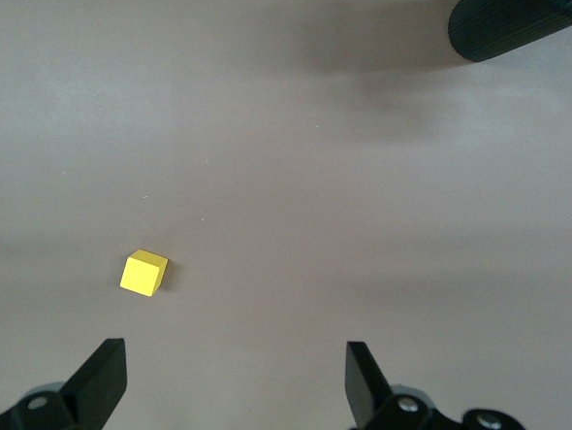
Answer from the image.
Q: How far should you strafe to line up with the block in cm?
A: 16.3 centimeters left
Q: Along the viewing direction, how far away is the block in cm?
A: 55.2 centimeters
